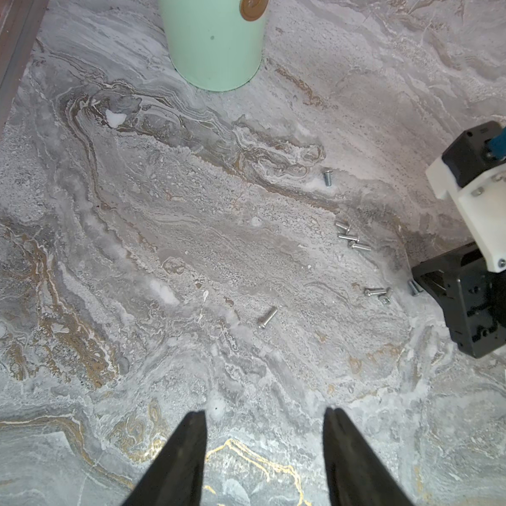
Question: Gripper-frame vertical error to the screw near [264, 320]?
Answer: For the arm to point straight at the screw near [264, 320], its up/down shift in the gripper's own frame is 8.5 cm down.

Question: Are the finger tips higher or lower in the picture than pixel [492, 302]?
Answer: The finger tips are lower in the picture.

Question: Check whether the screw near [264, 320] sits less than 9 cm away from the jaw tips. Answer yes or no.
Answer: No.

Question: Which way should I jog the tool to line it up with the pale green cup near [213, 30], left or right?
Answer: To grasp the pale green cup near [213, 30], the jaws have to slide left.

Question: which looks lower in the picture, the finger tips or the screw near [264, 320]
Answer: In the picture, the finger tips appear lower than the screw near [264, 320].

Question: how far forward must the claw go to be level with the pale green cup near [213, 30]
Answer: The pale green cup near [213, 30] lies ahead of the gripper tips, along the gripper axis, by 24.2 cm.

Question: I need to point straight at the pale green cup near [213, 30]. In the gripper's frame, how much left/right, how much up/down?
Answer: To center the pale green cup near [213, 30] on the tool axis, the gripper moves 4.4 cm left and 14.3 cm up.

